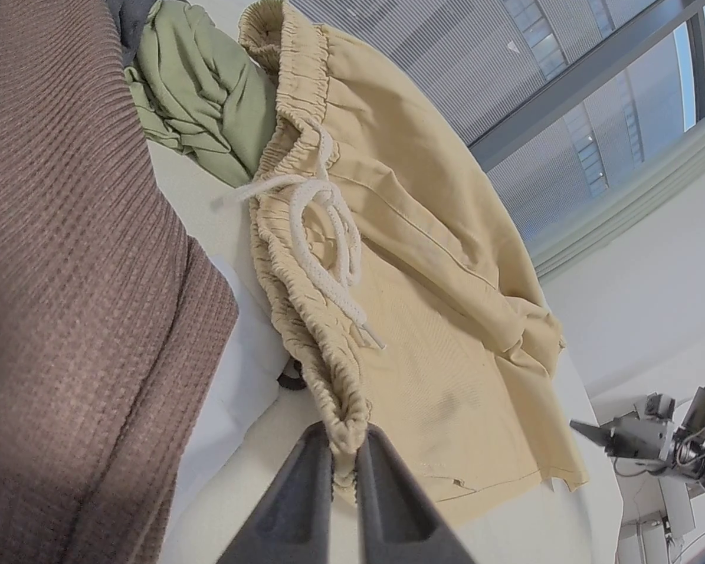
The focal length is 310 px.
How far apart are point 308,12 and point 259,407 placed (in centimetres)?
123.0

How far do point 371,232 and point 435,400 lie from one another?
114 mm

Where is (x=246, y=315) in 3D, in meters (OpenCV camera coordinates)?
(-0.041, 0.013, 0.114)

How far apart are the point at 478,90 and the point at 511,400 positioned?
4.411ft

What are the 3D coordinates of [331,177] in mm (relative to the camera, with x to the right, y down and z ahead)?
(-11, -60, 169)

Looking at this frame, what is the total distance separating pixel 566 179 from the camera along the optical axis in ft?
4.804

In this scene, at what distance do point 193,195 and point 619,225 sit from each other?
2231mm

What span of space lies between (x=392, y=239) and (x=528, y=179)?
1.617 meters

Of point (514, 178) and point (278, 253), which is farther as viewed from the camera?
point (514, 178)

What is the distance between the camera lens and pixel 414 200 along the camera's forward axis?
0.188 m

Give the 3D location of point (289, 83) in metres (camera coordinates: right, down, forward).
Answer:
(-0.033, -0.108, 0.146)

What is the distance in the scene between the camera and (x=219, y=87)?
135 millimetres

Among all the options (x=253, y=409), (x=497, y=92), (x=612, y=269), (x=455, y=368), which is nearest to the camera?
(x=253, y=409)

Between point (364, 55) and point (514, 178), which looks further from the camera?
point (514, 178)

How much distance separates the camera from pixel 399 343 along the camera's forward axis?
0.186 meters

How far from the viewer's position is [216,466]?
0.081m

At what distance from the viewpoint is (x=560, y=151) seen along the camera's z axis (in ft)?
4.316

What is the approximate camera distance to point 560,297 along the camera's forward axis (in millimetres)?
1894

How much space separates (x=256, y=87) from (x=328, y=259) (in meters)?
0.105

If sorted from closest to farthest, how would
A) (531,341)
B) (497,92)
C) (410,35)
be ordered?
(531,341) < (410,35) < (497,92)

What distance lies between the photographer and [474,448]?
0.187 metres

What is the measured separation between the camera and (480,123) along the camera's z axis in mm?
1283

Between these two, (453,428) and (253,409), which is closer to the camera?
(253,409)
